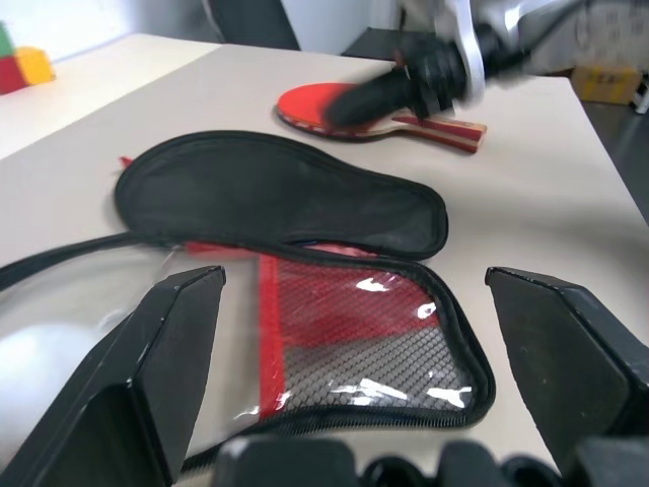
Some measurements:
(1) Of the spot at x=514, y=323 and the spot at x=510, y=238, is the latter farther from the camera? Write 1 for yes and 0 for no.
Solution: 1
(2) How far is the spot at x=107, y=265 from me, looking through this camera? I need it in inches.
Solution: Somewhere near 10.2 inches.
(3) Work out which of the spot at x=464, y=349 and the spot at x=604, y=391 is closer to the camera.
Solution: That's the spot at x=604, y=391.
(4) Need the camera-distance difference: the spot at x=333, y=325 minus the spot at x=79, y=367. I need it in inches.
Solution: 6.0 inches farther.
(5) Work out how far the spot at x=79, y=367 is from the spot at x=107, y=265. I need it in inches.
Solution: I'd say 8.8 inches.
